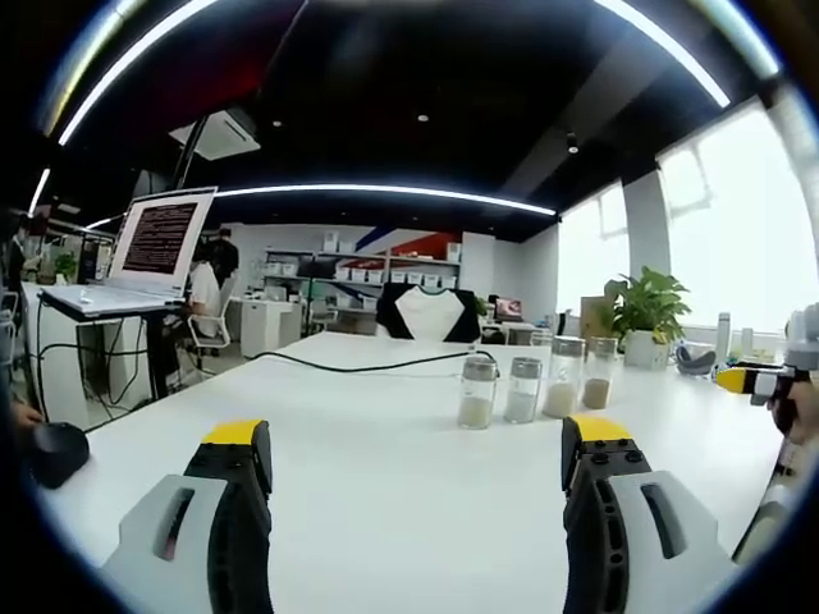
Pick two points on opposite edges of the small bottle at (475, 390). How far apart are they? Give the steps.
True size ≈ 4.4 cm
Edges: (460, 389), (495, 393)
Apparent size = √((495 - 460)² + (393 - 389)²) = 35 px
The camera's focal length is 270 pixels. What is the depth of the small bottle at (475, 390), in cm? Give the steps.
Depth = focal length × true size / apparent size = 270 × 4.4 / 35 = 33.9 cm
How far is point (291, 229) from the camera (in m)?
4.90
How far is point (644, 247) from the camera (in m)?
2.04
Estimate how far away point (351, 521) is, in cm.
14.1
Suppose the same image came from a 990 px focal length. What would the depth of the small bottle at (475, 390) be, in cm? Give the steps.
Depth = focal length × true size / apparent size = 990 × 4.4 / 35 = 124.5 cm
